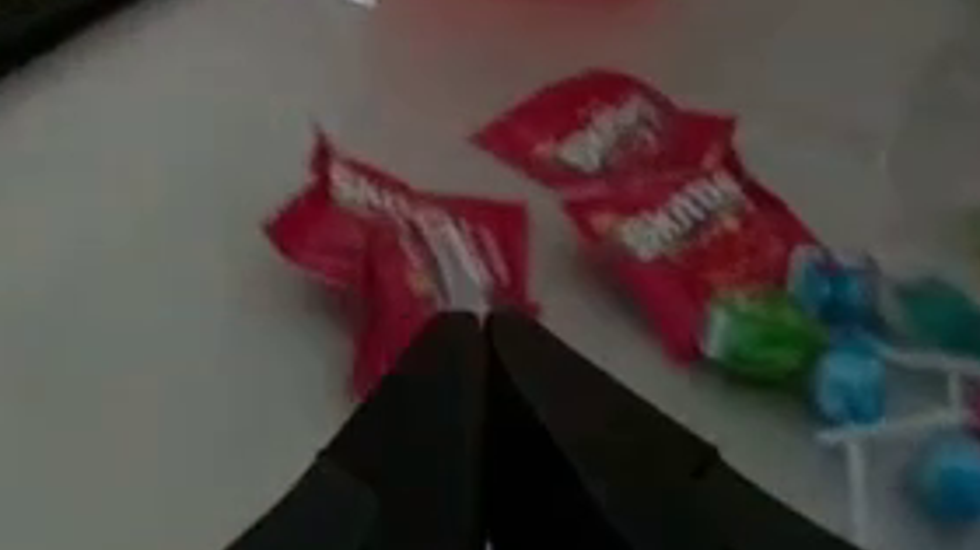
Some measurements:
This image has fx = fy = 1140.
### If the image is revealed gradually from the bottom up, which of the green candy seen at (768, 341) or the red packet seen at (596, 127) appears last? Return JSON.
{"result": "the red packet"}

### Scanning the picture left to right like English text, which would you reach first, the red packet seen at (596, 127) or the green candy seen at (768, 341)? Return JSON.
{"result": "the red packet"}

